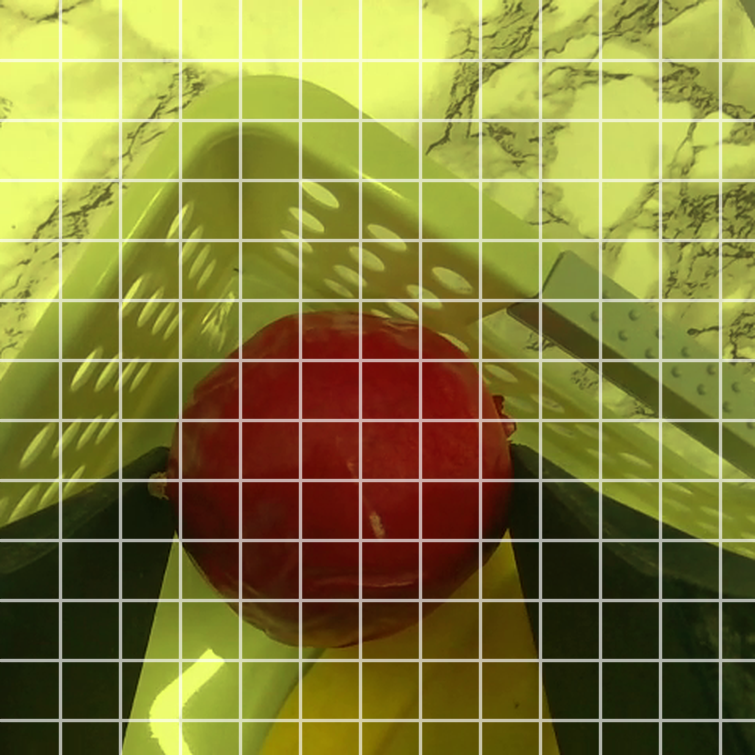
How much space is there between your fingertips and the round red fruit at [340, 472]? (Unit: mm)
roughly 47 millimetres
